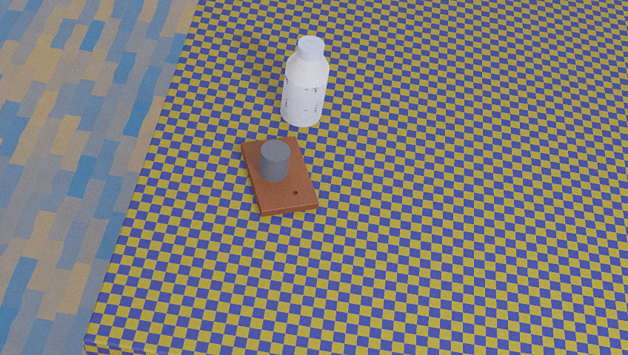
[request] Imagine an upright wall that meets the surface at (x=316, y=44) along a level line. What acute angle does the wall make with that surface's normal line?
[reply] Approximately 0 degrees.
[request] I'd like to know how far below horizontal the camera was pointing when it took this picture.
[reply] Approximately 49 degrees.
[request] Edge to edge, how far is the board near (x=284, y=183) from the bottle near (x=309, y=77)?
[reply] Approximately 0.024 m.
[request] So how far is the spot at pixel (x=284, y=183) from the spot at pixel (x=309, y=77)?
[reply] Approximately 0.123 m.
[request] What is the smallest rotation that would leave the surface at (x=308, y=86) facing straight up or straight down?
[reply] Approximately 90 degrees.
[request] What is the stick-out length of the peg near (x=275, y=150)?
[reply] Approximately 0.035 m.
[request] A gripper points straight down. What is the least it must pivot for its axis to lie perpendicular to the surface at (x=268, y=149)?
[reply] Approximately 0 degrees.
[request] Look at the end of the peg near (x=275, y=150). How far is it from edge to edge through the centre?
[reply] Approximately 0.032 m.
